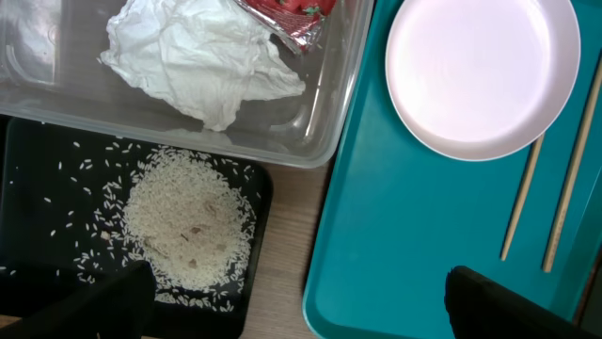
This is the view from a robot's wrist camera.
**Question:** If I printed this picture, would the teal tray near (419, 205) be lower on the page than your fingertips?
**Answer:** No.

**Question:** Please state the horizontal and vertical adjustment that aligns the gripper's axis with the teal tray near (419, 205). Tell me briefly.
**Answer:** Move the gripper 12.4 centimeters right and 10.4 centimeters down.

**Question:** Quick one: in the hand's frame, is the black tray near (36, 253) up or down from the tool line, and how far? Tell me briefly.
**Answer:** You'd move 14.0 centimeters down.

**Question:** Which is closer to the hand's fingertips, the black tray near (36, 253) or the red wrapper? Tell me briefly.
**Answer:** I'd say the red wrapper.

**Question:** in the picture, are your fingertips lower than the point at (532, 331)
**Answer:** No.

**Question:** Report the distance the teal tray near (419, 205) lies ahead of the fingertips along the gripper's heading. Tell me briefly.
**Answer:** Around 20.4 centimeters forward.

